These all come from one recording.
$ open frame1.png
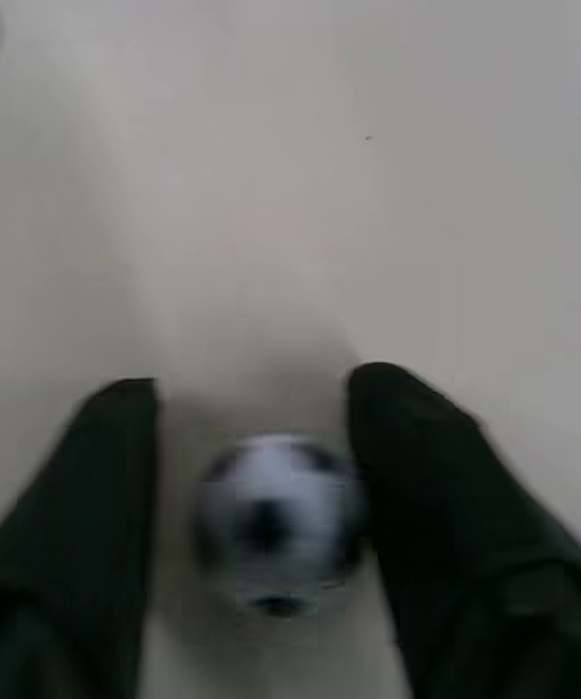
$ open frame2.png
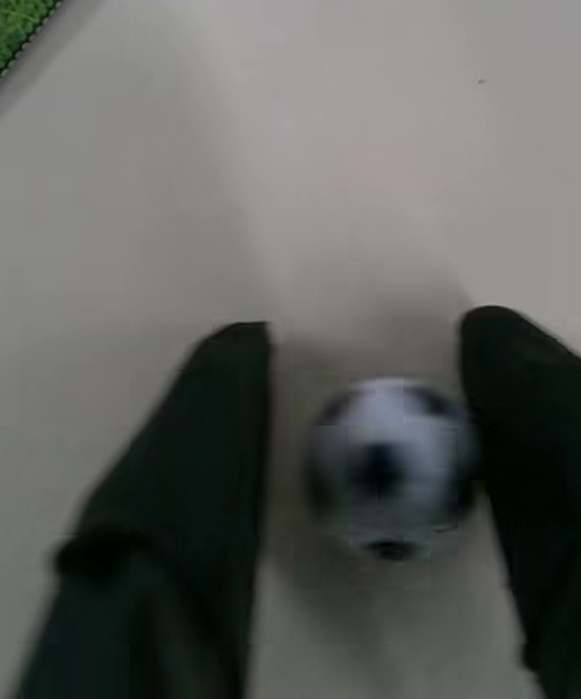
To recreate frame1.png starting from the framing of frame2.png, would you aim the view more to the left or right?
right
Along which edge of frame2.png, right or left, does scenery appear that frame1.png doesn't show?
left
